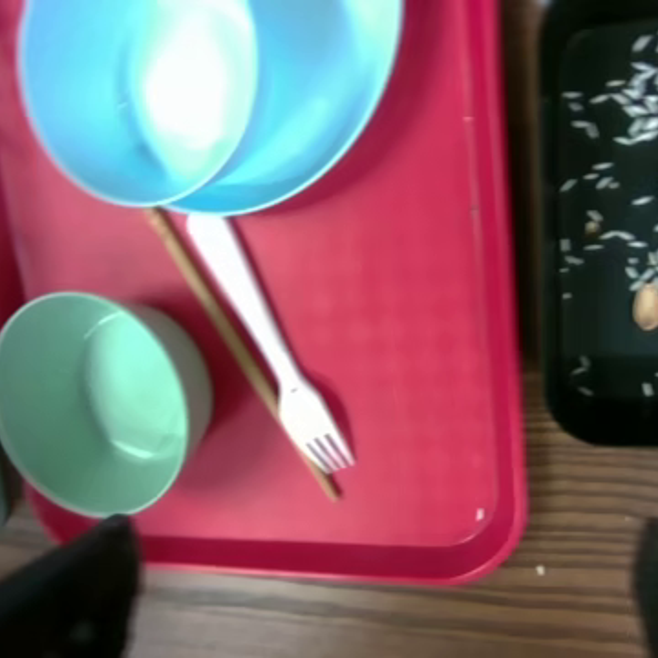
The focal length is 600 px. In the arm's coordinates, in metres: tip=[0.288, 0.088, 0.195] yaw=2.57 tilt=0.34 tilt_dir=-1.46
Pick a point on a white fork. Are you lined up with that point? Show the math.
White fork: pixel (311, 428)
Going straight down, the gripper lands at: (477, 331)
Gap right in the image ≈ -0.084 m
Gap up in the image ≈ -0.055 m
Image right, in the arm's axes = (cos(yaw), sin(yaw)) = (cos(2.57), sin(2.57)) = (-0.841, 0.541)
Image up, in the arm's axes = (-sin(yaw), cos(yaw)) = (-0.541, -0.841)
Move = gap right * image right + gap up * image up = -0.084 * (-0.841, 0.541) + (-0.055) * (-0.541, -0.841) = (0.100, 0.001) m
Target = tip + move = (0.288, 0.088) + (0.100, 0.001) = (0.388, 0.089) m
Length of the move = sqrt(0.100^2 + 0.001^2) = 0.100 m
Lined up (within 0.02 m)? 0.100 >= 0.02, so no
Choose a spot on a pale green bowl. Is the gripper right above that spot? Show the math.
Pale green bowl: pixel (101, 390)
Going straight down, the gripper lands at: (477, 331)
Gap right in the image ≈ -0.216 m
Gap up in the image ≈ -0.045 m
Image right, in the arm's axes = (cos(yaw), sin(yaw)) = (cos(2.57), sin(2.57)) = (-0.841, 0.541)
Image up, in the arm's axes = (-sin(yaw), cos(yaw)) = (-0.541, -0.841)
Move = gap right * image right + gap up * image up = -0.216 * (-0.841, 0.541) + (-0.045) * (-0.541, -0.841) = (0.206, -0.079) m
Target = tip + move = (0.288, 0.088) + (0.206, -0.079) = (0.494, 0.009) m
Length of the move = sqrt(0.206^2 + (-0.079)^2) = 0.221 m
Lined up (within 0.02 m)? 0.221 >= 0.02, so no
